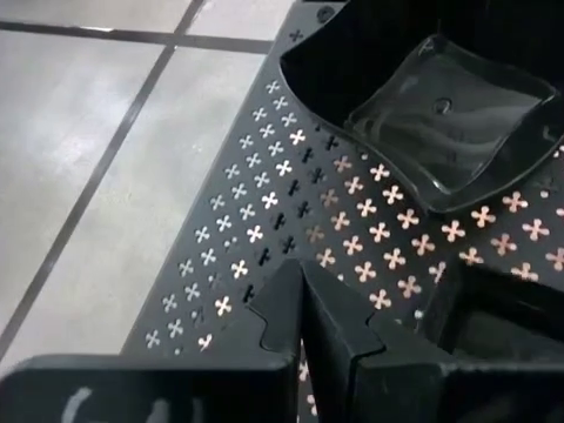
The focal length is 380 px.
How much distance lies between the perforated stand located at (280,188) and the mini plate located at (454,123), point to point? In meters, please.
My estimate is 0.073 meters.
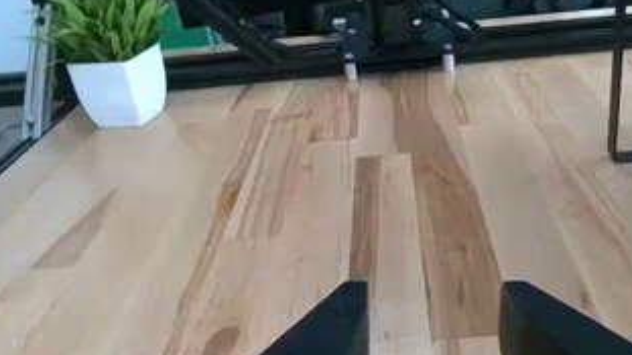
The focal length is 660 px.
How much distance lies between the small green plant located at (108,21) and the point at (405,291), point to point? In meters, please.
My estimate is 0.389 meters.
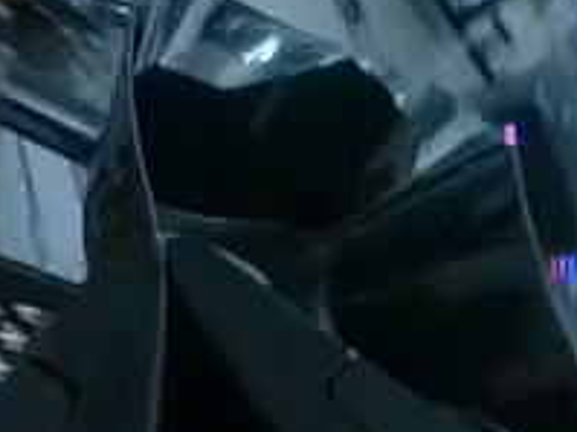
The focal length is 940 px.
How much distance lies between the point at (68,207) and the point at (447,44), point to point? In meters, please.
My estimate is 3.634 meters.
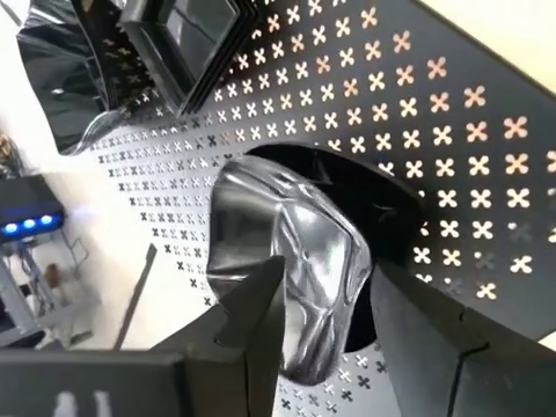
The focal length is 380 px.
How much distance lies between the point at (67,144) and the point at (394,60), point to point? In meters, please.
My estimate is 0.216 meters.
